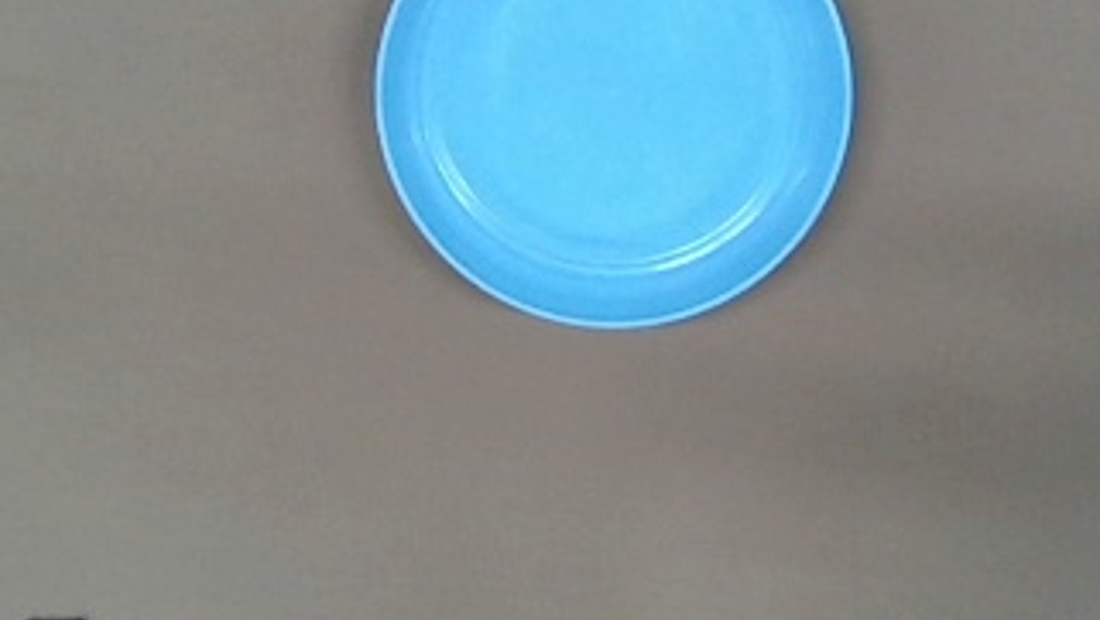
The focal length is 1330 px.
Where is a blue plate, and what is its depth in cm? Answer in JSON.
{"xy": [618, 49], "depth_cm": 57.1}
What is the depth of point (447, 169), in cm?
58.3
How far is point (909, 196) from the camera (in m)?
0.586
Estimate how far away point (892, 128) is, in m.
0.579
